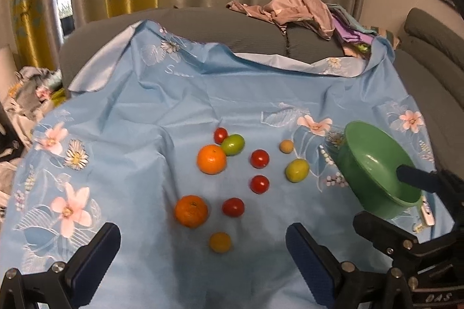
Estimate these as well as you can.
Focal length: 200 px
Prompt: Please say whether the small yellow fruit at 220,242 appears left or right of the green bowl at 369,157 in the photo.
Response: Left

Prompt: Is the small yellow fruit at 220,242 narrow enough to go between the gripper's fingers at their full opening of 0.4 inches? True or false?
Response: False

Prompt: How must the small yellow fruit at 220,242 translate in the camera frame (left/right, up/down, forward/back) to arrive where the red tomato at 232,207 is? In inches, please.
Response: Right: 0.7 inches; up: 1.4 inches; forward: 1.2 inches

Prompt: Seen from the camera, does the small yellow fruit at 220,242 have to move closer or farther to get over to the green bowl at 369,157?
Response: Farther

